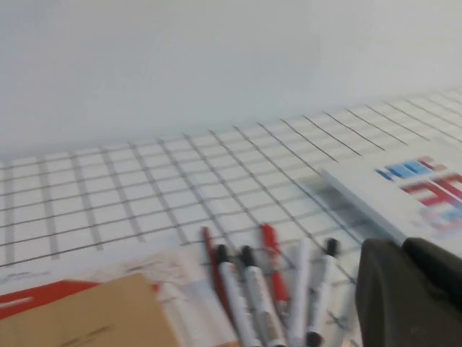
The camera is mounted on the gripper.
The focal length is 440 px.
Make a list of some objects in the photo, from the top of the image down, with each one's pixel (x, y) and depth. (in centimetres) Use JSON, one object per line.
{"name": "red pen", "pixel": [269, 236], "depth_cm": 51.1}
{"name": "red pen", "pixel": [219, 285], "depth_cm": 44.6}
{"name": "brown cardboard piece", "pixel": [125, 311], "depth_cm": 37.4}
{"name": "white marker", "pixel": [242, 318], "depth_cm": 40.0}
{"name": "white marker", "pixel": [297, 324], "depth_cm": 39.6}
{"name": "white marker", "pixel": [271, 327], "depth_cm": 39.0}
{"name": "white marker", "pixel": [311, 335], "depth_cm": 38.5}

